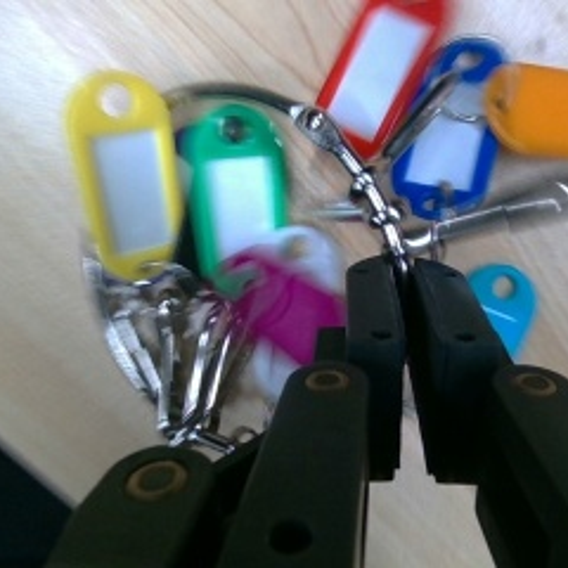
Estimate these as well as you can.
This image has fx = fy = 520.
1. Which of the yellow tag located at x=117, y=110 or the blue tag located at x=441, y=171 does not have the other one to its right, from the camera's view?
the blue tag
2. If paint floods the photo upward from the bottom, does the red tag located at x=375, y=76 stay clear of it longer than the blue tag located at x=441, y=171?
yes
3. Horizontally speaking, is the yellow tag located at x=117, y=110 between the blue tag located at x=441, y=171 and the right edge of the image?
no
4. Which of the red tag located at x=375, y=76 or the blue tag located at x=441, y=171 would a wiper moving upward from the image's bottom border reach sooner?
the blue tag
